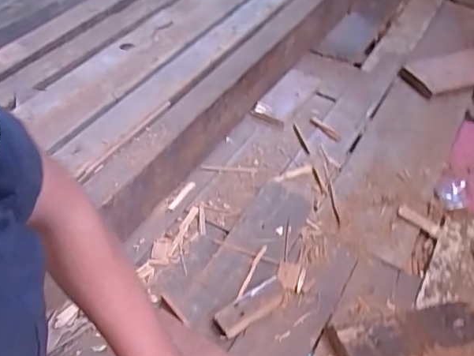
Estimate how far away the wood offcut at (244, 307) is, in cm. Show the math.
Endpoints: (218, 330), (282, 286)
Physical span: about 12.2 cm
Span in the image = sqrt((282 - 218)^2 + (330 - 286)^2) = 78 px
Focal length: about 450 px
Distance from the camera = focal length * physical span / span in the image = 450 * 12.2 / 78 = 70.4 cm
